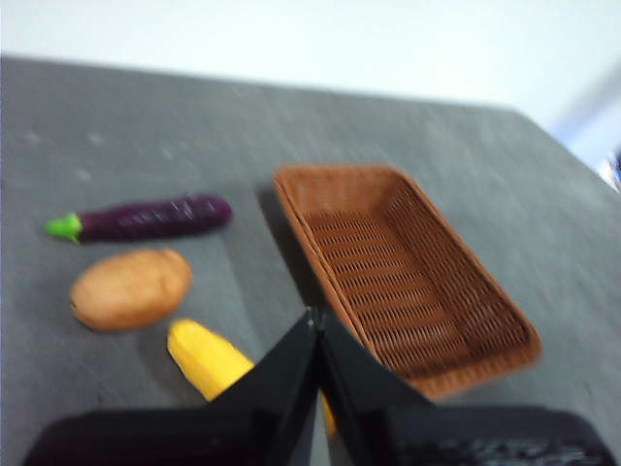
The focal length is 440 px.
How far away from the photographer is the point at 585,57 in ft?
3.517

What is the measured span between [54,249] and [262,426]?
414mm

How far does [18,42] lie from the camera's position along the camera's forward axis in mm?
598

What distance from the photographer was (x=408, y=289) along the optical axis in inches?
19.97

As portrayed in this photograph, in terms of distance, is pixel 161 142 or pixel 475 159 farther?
pixel 475 159

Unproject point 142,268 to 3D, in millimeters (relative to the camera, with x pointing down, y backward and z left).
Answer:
(27, -351, 139)

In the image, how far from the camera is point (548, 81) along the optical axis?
1085mm

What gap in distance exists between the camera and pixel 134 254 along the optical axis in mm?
363

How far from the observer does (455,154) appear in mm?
818

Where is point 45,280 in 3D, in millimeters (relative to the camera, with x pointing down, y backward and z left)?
(40, -380, 234)

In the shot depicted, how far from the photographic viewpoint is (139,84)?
648 millimetres

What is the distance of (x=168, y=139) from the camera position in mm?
576

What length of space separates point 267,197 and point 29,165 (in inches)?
10.16

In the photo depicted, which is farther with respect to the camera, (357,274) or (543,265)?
(543,265)

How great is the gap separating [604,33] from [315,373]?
1244mm

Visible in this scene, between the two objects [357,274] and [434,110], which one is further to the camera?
[434,110]

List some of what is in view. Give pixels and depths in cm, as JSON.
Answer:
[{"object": "brown woven wicker basket", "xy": [408, 277], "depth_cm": 52.5}, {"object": "bumpy yellow corn-like vegetable", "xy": [206, 358], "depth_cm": 33.5}]

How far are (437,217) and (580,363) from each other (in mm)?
239
